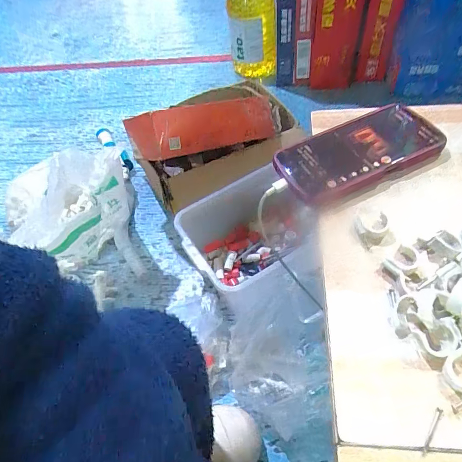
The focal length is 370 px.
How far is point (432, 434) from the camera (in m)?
0.23
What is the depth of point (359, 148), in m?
0.37
